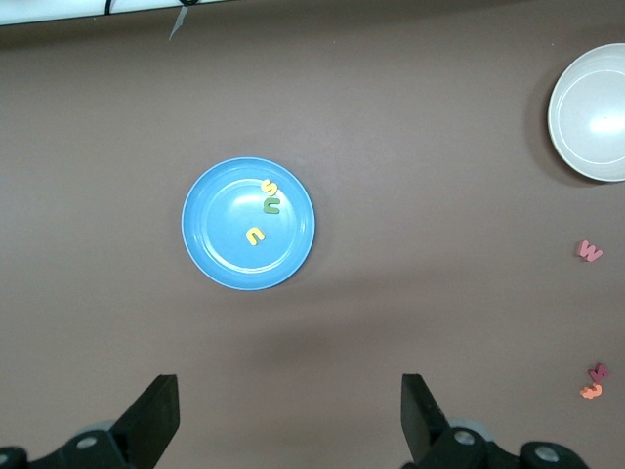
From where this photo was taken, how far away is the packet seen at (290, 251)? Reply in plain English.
I'd need a view that shows the packet, and this one doesn't.
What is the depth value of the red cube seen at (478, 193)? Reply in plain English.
There isn't a red cube in this view.
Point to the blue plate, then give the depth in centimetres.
(220, 230), 57.9 centimeters
